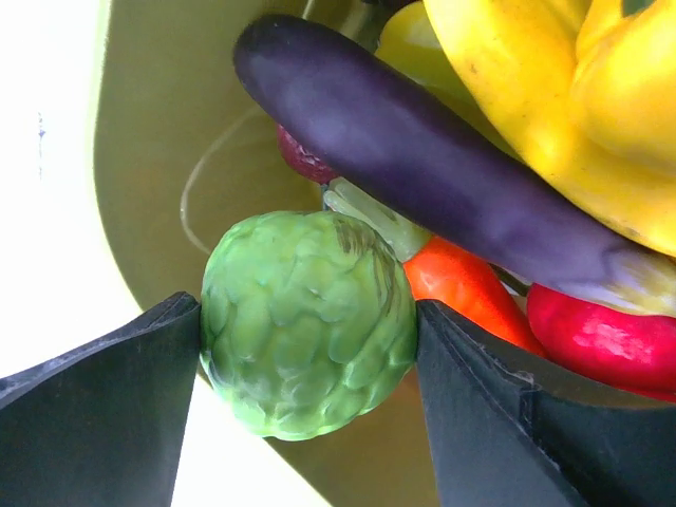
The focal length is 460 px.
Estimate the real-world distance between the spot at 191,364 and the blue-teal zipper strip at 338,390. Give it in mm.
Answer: This photo doesn't show any blue-teal zipper strip.
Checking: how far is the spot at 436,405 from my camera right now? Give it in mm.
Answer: around 122 mm
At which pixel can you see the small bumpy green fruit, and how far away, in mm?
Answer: 305,323, 115 mm
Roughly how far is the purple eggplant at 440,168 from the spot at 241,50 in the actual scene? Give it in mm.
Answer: around 95 mm
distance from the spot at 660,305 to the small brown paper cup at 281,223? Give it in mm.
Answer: I don't see any small brown paper cup in this image.
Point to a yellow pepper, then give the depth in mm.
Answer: 632,95, 99 mm
